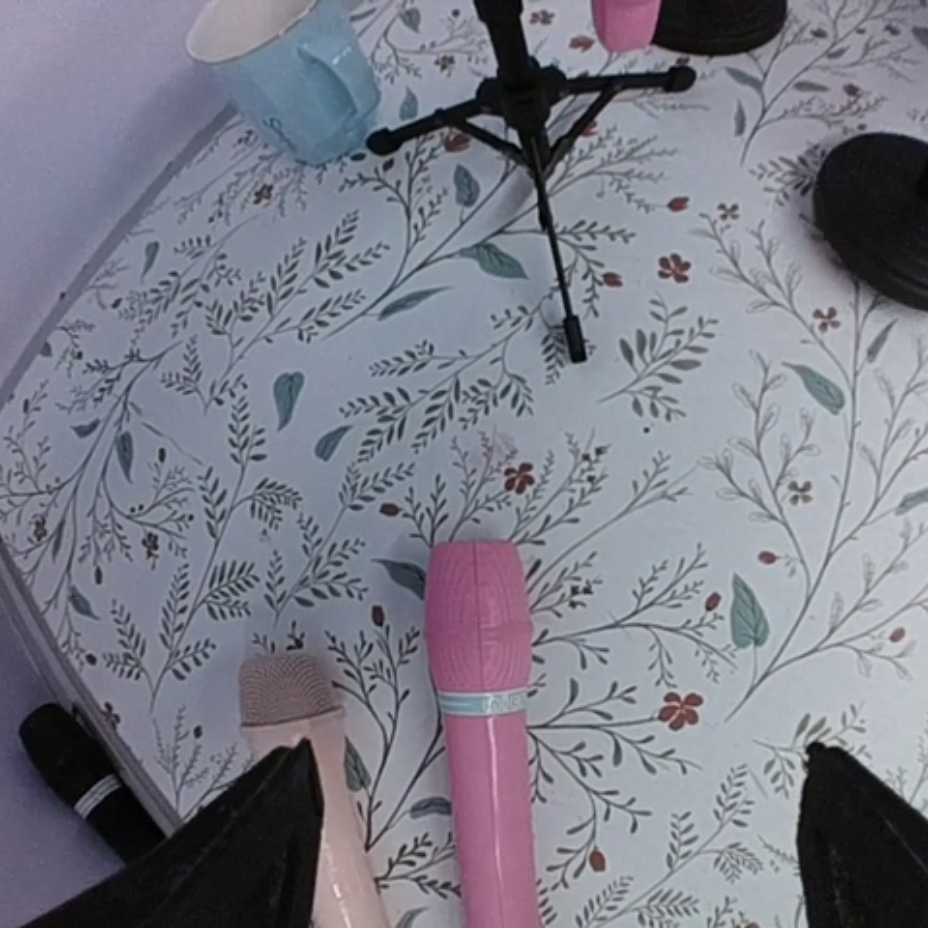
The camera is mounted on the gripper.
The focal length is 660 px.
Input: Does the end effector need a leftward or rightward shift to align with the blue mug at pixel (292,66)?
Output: left
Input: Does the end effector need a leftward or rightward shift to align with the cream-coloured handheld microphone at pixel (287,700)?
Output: left
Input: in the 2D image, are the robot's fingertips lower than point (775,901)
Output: no
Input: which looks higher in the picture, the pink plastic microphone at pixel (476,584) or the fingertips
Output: the pink plastic microphone at pixel (476,584)
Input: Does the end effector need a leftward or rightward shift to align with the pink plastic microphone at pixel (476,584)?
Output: left
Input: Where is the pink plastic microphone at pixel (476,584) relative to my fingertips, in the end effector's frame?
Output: left 31 mm, then down 67 mm, then forward 144 mm
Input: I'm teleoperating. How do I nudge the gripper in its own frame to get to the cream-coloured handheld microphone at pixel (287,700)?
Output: left 113 mm, then down 113 mm, then forward 118 mm
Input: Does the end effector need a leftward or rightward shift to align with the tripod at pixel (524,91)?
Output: left
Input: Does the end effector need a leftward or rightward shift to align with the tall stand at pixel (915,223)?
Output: right
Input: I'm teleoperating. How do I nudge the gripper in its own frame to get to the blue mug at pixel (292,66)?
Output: left 129 mm, then up 144 mm, then forward 260 mm
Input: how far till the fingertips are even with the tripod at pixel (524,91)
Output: 242 mm
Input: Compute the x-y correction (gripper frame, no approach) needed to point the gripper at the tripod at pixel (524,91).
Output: left 14 mm, then up 120 mm
